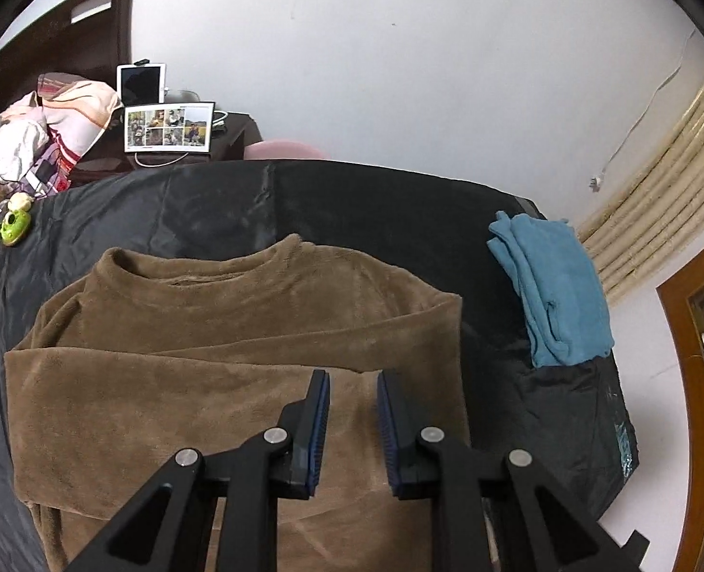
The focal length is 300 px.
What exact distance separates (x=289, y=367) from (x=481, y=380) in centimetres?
22.8

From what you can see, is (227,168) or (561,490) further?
(227,168)

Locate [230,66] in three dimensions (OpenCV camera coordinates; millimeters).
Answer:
(-373, -690, 673)

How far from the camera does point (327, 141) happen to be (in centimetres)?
91.7

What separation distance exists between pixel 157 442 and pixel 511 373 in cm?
40.0

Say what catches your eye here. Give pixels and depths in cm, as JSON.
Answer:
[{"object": "brown sweater", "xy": [224, 351], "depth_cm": 23.8}]

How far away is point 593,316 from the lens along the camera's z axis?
1.223 feet

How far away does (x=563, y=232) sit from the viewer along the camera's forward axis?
0.469 metres

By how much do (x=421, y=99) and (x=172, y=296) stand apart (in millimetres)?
866

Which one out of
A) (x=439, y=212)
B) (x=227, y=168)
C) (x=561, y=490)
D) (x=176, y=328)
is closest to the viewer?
(x=561, y=490)

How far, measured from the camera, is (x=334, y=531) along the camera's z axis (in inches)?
7.44

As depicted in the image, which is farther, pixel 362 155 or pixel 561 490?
pixel 362 155

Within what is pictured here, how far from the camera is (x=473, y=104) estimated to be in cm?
74.2

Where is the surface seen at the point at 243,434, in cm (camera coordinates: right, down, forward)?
(-8.5, 11.4, 19.7)

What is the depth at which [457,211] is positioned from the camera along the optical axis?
485 millimetres

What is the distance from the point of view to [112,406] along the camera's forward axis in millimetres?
170

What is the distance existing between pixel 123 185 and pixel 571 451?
0.778 meters

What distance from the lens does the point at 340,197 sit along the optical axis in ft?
1.376
